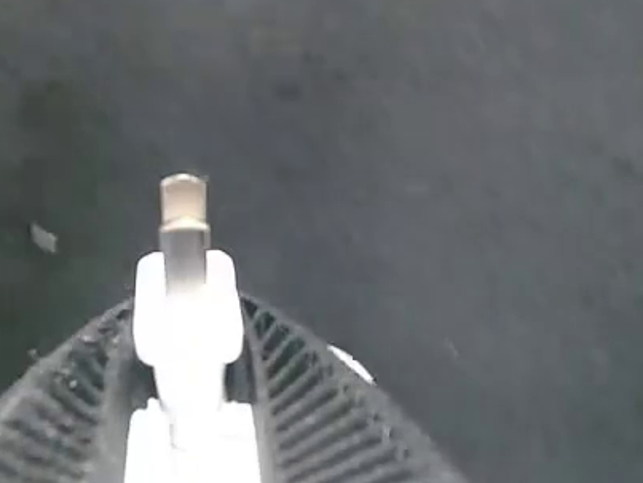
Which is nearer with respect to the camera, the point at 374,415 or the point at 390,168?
the point at 374,415

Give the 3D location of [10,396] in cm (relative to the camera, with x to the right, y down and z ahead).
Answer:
(-4.2, 2.1, 9.5)

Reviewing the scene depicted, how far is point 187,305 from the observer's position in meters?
0.12

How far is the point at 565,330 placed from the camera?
0.17 meters

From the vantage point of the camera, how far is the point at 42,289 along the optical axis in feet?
0.48

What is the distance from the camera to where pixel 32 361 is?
14.5 cm

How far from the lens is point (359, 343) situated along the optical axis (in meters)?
0.16

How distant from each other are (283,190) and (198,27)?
0.130 ft

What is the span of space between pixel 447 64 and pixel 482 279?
0.05 m

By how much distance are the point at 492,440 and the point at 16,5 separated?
0.14 m

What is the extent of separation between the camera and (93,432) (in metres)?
0.09

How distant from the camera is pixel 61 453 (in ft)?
0.29

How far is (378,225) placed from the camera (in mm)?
158

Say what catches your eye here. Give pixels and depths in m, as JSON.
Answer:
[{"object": "worktop", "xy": [458, 42], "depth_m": 0.163}, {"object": "white two-prong plug", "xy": [185, 282], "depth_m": 0.118}]

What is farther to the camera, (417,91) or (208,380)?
(417,91)

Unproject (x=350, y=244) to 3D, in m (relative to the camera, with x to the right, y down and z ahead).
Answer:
(0.006, 0.001, 0.157)

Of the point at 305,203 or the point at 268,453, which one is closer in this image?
the point at 268,453

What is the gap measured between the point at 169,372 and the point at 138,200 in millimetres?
47
